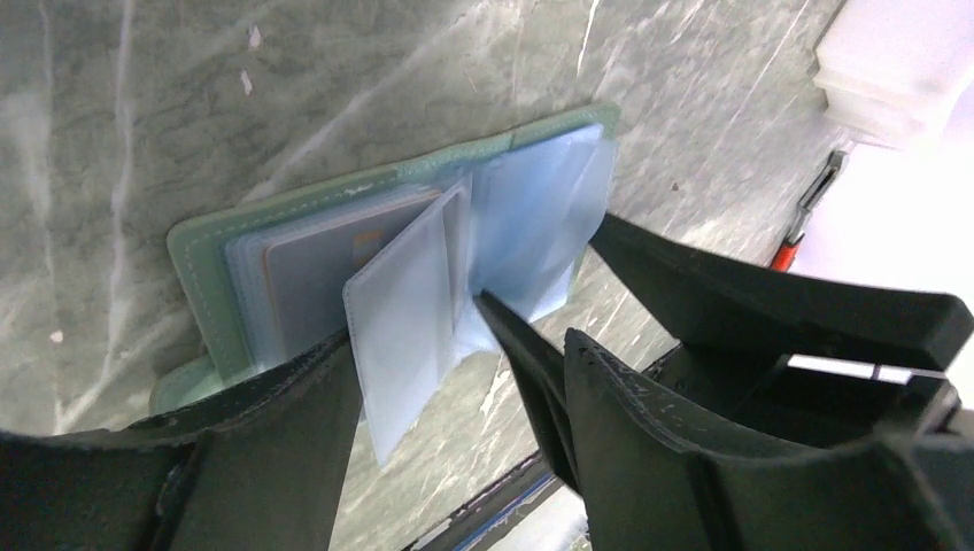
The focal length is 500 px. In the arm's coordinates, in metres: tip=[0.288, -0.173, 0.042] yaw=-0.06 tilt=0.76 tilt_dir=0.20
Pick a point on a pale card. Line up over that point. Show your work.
Pale card: at (322, 270)
Where the gripper would land: (422, 299)
Offset right in the picture: about -0.028 m
Offset up in the picture: about 0.024 m
Picture right, in the arm's axes = (cos(yaw), sin(yaw)) = (cos(-0.06), sin(-0.06)) = (0.998, -0.060)
Picture up, in the arm's axes = (-sin(yaw), cos(yaw)) = (0.060, 0.998)
Move = offset right * picture right + offset up * picture up = -0.028 * (0.998, -0.060) + 0.024 * (0.060, 0.998) = (-0.027, 0.026) m
Target = tip + move = (0.288, -0.173) + (-0.027, 0.026) = (0.261, -0.147) m
Length of the move = sqrt((-0.027)^2 + 0.026^2) = 0.037 m
Lined up already (within 0.02 m)? 0.037 >= 0.02, so no
